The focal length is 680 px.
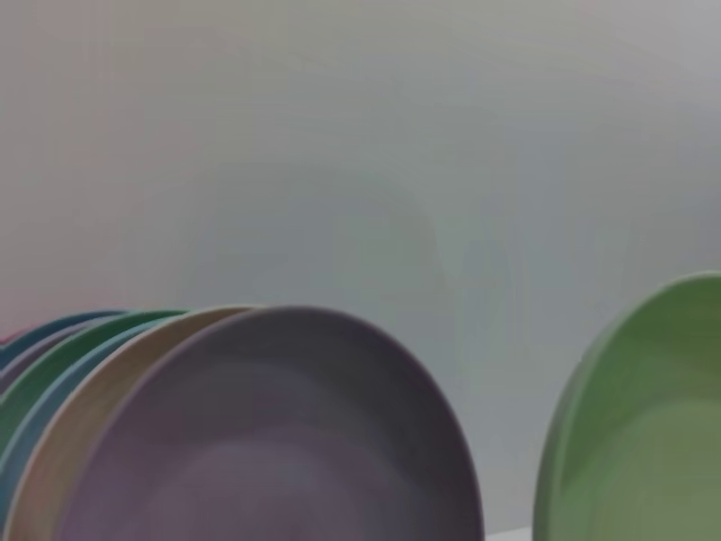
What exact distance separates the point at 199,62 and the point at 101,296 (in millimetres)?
174

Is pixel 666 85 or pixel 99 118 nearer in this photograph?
pixel 99 118

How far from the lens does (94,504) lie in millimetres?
226

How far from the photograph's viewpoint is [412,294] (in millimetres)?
531

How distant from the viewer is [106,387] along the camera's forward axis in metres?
0.257

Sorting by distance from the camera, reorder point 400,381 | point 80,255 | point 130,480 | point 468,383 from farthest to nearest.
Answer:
1. point 468,383
2. point 80,255
3. point 400,381
4. point 130,480

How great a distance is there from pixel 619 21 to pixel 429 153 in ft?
0.703

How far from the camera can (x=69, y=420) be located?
0.817ft

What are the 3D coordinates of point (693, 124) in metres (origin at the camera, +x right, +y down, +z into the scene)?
(0.303, -0.133, 0.618)

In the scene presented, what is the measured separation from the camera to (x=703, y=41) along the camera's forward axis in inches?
24.51

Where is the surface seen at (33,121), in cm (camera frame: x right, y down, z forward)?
(-20.7, -9.9, 44.8)

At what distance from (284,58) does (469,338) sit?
257mm

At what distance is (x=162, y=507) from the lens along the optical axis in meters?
0.249

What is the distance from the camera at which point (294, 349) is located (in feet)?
0.889

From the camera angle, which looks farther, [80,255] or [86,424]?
[80,255]

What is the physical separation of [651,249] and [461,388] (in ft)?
0.703

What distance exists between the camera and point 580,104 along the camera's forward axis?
0.580m

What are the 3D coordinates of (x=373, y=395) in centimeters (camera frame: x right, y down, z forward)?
(0.9, 5.2, 29.4)

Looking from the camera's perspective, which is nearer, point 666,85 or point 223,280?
point 223,280

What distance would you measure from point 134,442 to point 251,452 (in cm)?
5.1

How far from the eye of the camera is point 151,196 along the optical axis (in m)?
0.468

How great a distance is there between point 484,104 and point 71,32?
0.307m

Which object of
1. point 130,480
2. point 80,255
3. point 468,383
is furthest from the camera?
point 468,383
